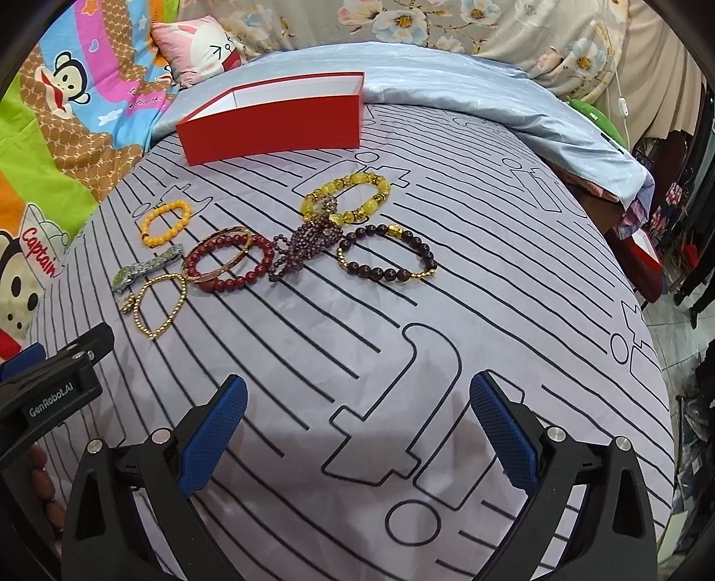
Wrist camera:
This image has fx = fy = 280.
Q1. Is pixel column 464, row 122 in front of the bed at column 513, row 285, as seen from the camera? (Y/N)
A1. N.

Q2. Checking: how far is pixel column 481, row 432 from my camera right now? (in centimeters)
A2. 11.9 cm.

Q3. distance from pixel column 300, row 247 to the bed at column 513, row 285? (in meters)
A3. 0.148 m.

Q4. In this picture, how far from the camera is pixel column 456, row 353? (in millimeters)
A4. 145 mm.

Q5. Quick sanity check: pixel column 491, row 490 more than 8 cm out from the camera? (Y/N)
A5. Y.

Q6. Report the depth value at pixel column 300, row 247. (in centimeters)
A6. 18.1 cm.

